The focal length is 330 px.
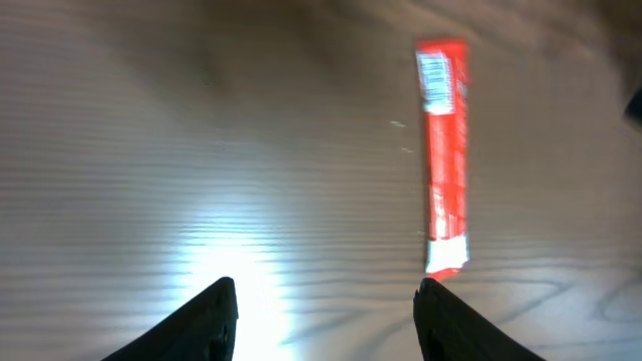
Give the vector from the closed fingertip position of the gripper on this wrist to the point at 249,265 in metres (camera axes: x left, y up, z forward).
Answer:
(0.043, -0.017, 0.099)

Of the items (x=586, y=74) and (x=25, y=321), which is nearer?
(x=25, y=321)

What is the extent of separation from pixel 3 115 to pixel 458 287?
0.941 ft

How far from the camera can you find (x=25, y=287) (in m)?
0.16

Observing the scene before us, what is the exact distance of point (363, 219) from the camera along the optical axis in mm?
208

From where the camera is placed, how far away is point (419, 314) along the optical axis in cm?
9.1

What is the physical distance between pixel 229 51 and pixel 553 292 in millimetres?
313

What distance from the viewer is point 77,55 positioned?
147 mm

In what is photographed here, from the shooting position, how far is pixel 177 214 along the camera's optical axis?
0.17 m

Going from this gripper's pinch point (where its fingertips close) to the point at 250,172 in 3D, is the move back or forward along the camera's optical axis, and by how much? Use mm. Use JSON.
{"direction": "forward", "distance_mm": 86}

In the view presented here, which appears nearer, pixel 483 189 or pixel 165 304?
pixel 165 304

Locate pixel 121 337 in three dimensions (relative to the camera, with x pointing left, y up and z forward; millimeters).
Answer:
(115, -89, 184)

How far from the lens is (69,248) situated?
0.17 m

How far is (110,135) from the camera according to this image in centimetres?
15.8

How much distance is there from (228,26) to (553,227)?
274 millimetres

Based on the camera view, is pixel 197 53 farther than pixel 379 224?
No

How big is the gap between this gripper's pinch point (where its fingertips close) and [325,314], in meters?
0.14

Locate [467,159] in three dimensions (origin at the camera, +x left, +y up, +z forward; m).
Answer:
(-0.097, 0.014, 0.219)

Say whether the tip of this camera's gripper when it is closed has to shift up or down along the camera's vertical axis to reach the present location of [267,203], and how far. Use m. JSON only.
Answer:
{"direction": "up", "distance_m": 0.021}

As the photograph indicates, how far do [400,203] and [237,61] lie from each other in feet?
0.42

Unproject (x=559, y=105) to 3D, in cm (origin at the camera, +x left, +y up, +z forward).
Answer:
(-16.7, 5.3, 22.9)

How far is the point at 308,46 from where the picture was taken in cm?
17.3

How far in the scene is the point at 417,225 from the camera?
220 millimetres

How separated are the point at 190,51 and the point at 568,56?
0.794ft

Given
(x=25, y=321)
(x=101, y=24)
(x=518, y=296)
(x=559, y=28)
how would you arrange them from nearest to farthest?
(x=101, y=24), (x=25, y=321), (x=559, y=28), (x=518, y=296)

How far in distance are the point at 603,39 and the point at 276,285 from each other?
0.915 feet

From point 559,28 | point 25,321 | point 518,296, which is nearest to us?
point 25,321
